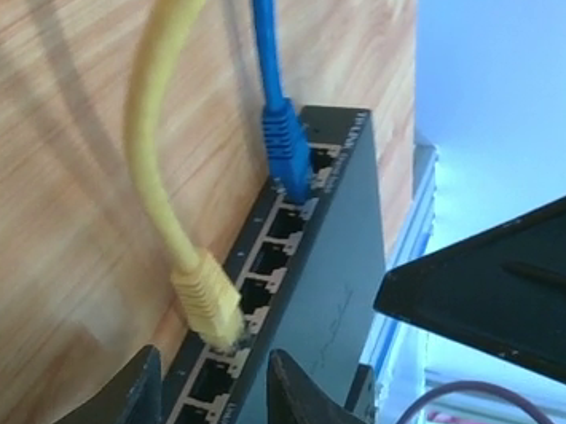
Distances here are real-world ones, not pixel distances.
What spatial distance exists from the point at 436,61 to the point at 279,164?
315 millimetres

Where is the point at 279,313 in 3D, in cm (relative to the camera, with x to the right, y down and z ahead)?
(-0.1, 2.9, 17.6)

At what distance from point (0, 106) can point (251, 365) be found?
0.309ft

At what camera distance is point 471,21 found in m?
0.450

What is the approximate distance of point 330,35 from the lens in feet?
0.839

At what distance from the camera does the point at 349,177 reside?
0.711ft

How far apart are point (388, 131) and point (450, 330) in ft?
0.682

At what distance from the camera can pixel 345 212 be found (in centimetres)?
21.7

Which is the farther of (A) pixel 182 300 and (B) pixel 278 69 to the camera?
(B) pixel 278 69

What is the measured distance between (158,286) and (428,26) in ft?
1.180

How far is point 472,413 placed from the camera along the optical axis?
0.659 m

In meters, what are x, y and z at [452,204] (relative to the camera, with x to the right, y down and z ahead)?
(0.143, -0.005, 0.552)

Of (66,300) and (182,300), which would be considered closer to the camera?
(66,300)

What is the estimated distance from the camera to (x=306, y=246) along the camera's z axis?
0.626 ft

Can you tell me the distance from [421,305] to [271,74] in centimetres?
7.6

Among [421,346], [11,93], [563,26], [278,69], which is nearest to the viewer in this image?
[11,93]

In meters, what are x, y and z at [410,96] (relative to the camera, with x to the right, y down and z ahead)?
(0.078, -0.070, 0.405)

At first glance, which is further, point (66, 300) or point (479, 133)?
point (479, 133)

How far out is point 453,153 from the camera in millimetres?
519

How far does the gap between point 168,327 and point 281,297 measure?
1.35 inches

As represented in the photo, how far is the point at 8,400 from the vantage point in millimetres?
112

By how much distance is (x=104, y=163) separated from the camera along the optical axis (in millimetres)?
132

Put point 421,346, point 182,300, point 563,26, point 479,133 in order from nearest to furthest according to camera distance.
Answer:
point 182,300
point 563,26
point 479,133
point 421,346
